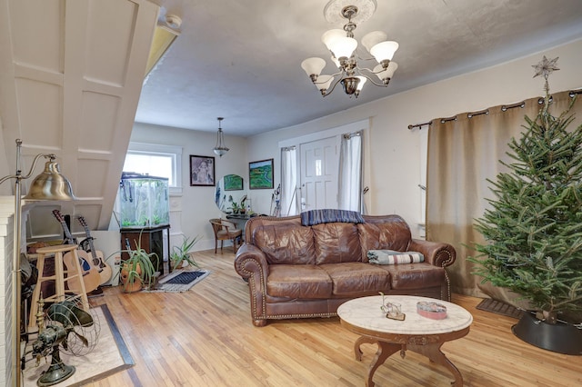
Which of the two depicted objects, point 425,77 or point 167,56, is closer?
point 167,56

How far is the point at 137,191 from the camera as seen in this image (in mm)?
4035

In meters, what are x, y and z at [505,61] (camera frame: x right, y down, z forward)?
(2.22, -1.37, 2.91)

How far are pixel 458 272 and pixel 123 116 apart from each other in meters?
3.84

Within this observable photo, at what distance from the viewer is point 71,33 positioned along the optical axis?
1824mm

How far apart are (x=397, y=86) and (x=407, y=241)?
6.43 feet

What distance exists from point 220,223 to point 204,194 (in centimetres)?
77

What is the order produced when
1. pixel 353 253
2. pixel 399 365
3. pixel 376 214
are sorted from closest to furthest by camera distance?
pixel 399 365 → pixel 353 253 → pixel 376 214

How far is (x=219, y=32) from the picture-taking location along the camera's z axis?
228cm

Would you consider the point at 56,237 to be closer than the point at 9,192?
No

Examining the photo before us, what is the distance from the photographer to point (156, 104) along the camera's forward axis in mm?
4035

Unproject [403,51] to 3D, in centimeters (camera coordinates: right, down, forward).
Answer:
(107, -136, 268)

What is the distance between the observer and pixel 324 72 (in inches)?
123

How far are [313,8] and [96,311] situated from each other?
11.4 ft

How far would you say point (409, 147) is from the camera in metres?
3.74

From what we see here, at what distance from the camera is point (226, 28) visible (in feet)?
7.32

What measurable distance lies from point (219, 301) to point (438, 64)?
11.5ft

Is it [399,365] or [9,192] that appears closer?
[399,365]

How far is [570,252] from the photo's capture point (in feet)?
6.48

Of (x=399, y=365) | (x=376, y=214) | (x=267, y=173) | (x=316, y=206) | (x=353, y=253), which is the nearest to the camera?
(x=399, y=365)

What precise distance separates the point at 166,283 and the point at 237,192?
3.01 meters

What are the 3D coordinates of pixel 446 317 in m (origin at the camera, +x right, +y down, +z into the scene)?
(0.93, 0.74, 1.67)

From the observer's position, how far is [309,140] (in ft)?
16.8
